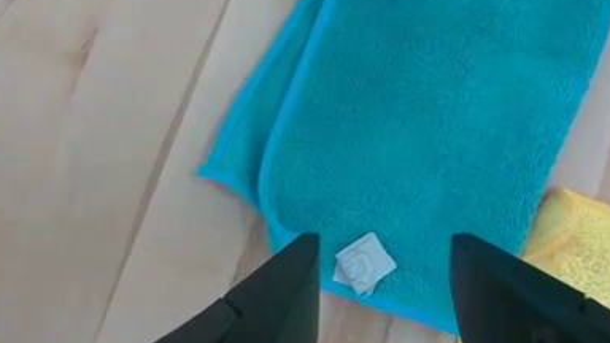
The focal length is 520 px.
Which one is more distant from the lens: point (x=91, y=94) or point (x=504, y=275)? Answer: point (x=91, y=94)
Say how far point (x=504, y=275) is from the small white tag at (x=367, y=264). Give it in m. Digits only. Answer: 0.15
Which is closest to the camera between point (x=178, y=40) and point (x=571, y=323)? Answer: point (x=571, y=323)
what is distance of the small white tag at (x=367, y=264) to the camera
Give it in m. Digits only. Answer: 0.23
